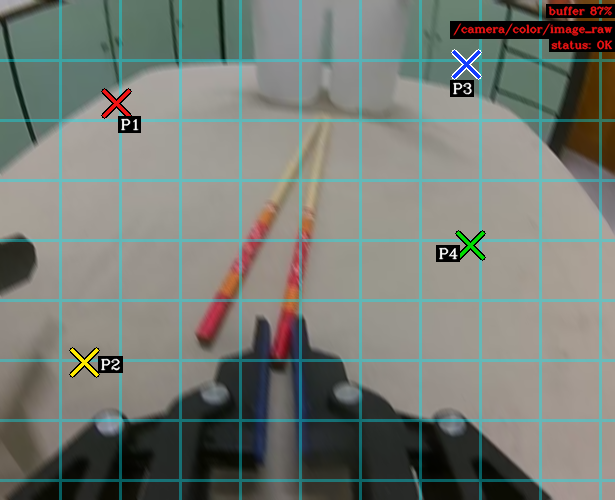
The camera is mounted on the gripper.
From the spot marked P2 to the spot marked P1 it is 35 cm.
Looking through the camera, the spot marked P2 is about 11 cm away.
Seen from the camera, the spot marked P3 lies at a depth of 136 cm.
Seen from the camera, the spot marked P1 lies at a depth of 34 cm.
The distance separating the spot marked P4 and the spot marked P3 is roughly 166 cm.
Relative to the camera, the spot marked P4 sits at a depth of 18 cm.
